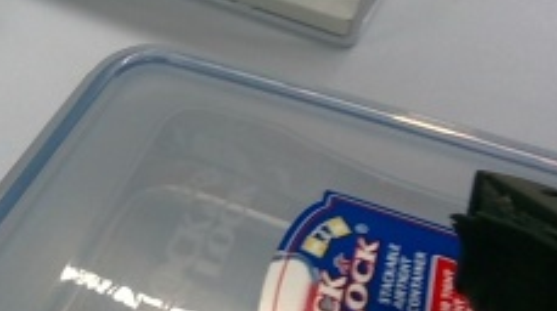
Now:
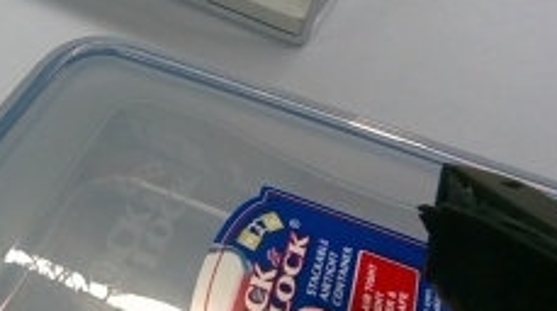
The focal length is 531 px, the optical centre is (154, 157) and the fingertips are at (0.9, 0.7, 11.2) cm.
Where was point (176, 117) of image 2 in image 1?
[229, 124]
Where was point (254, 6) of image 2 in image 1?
[298, 9]
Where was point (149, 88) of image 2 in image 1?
[200, 95]
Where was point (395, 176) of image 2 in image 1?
[461, 175]
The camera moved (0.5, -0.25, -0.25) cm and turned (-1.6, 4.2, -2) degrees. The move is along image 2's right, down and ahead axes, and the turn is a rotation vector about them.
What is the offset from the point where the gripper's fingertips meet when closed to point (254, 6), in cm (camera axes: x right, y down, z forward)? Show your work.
Same point in image 1: (298, 9)
Lens distortion: small
Without the rotation = (298, 9) rotated by (1.6, -4.2, 2) degrees = (263, 0)
Shift in x = 263 − 254 = 9 px, too small to triangulate
Depth ≈ 26.9 cm
Right of the camera = (x − centre x) × depth / focal length = (254 − 154) × 26.9 / 531 = 5.1 cm
Down from the camera = (y − centre y) × depth / focal length = (6 − 157) × 26.9 / 531 = -7.6 cm
Offset = (right, down, depth) − fingertips = (5.1, -7.6, 26.9) − (0.9, 0.7, 11.2) = (4.2, -8.3, 15.7) cm
Would the fingertips close on that exact spot? no
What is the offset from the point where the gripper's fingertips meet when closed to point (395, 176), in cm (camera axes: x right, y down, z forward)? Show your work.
Same point in image 1: (461, 175)
Lens distortion: small
Without the rotation = (461, 175) rotated by (1.6, -4.2, 2) degrees = (410, 169)
Shift in x = 410 − 395 = 15 px
Pixels from centre = 410 − 154 = 256 px
Depth = (focal length × move right − pixels from centre × move ahead) / shift = (531 × 0.5 − 256 × (-0.25)) / 15 = (265.5 − (-64)) / 15 = 329.5 / 15 = 22.0 cm
Right of the camera = (x − centre x) × depth / focal length = (395 − 154) × 22.0 / 531 = 10.0 cm
Down from the camera = (y − centre y) × depth / focal length = (176 − 157) × 22.0 / 531 = 0.8 cm
Offset = (right, down, depth) − fingertips = (10.0, 0.8, 22.0) − (0.9, 0.7, 11.2) = (9.1, 0.1, 10.8) cm
Would the fingertips close on that exact spot? no
